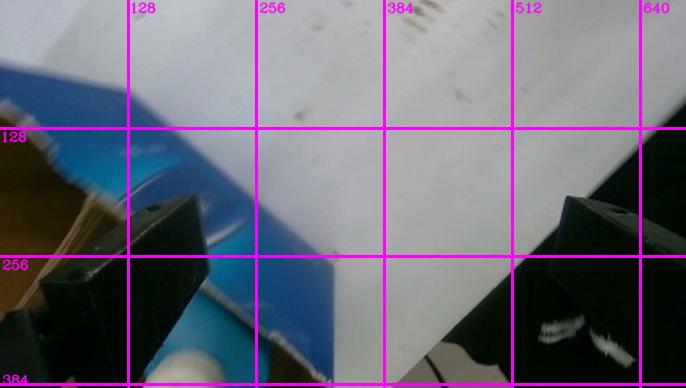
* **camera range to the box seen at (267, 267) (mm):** 232
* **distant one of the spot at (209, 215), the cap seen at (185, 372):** spot at (209, 215)
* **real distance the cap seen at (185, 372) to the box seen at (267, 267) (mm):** 88
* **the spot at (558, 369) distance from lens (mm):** 451
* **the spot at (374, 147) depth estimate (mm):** 320
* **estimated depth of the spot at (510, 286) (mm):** 433
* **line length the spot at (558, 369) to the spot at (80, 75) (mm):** 622
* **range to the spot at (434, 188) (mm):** 329
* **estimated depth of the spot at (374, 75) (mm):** 307
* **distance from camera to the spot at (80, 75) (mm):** 298
